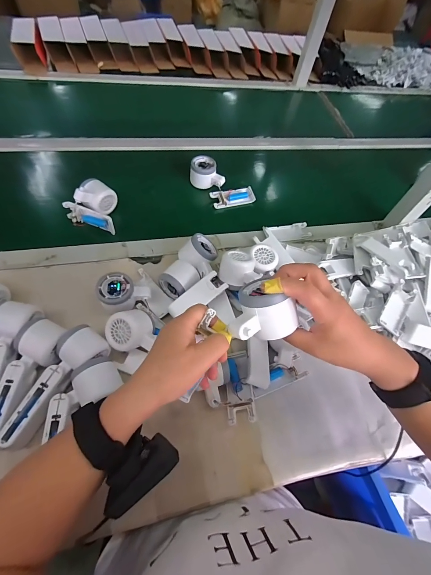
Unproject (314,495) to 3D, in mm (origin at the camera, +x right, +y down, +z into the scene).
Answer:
(176, 369, 493)

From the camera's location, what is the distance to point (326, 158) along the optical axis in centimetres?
77.4

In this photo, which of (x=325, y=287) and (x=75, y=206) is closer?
(x=325, y=287)

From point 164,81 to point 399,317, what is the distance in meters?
0.958

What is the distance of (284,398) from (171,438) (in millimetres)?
178

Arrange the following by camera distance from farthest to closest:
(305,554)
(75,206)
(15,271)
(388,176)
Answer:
(388,176)
(75,206)
(15,271)
(305,554)

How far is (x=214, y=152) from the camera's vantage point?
2.417ft

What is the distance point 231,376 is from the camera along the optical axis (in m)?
0.421

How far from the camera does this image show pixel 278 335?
0.297 meters

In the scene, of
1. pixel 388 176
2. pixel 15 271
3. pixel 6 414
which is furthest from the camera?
pixel 388 176

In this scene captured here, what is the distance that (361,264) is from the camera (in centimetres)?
52.3

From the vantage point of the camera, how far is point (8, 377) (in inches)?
14.37

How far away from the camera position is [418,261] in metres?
0.541

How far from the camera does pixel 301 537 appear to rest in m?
0.239

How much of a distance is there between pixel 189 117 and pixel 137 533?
162.2 centimetres

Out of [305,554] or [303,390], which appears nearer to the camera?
[305,554]

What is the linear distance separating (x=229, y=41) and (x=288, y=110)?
29.1 cm

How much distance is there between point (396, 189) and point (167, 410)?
73.1 centimetres

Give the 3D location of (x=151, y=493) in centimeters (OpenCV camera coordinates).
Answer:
(-8.2, 26.5, 35.8)

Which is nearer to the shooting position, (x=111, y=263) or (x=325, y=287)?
(x=325, y=287)

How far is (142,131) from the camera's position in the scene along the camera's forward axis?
1420 mm

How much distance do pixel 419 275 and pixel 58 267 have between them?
0.649 meters

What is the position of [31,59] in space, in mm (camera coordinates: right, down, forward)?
(-518, -640, 782)
